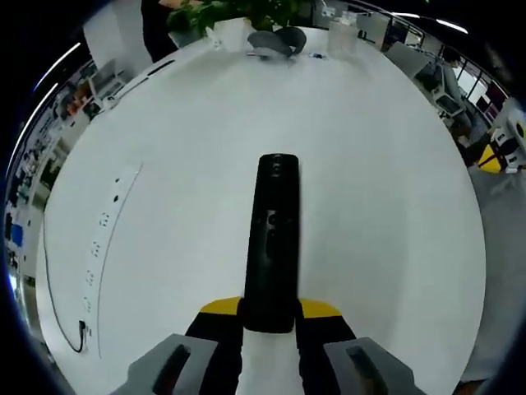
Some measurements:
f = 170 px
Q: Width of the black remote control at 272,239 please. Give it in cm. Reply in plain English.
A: Around 3.6cm, I'd say.
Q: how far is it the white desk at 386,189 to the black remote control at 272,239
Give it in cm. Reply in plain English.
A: They're about 14.0cm apart.
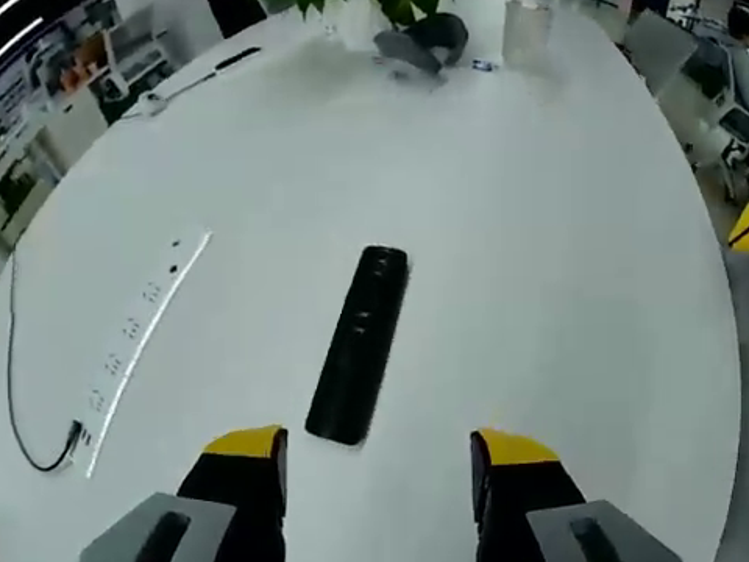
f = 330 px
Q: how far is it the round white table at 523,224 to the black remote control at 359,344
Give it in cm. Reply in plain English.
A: They're about 18.3cm apart.
